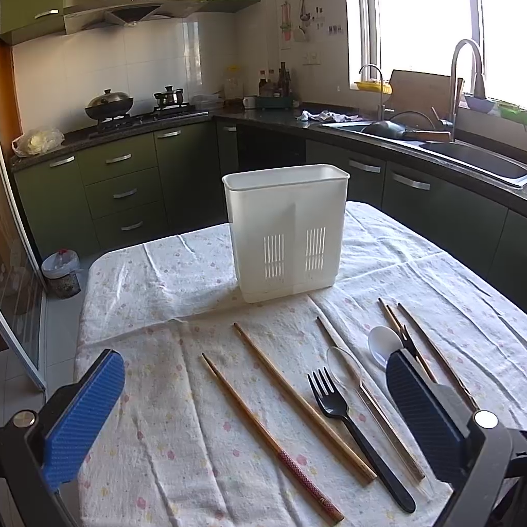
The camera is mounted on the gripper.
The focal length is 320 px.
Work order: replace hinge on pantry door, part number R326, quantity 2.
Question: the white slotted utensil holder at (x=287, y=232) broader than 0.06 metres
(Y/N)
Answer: Y

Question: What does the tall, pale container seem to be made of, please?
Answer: It seems to be made of translucent plastic.

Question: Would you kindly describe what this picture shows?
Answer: A gripper reaches over a cloth-covered table in a kitchen, where chopsticks, forks and spoons lie in front of a pale, slotted container.

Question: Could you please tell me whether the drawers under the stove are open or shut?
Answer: The drawers under the stove are shut.

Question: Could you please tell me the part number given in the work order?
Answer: The part number is R326.

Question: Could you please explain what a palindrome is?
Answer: A palindrome is a word or phrase that reads the same forwards and backwards, such as "level".

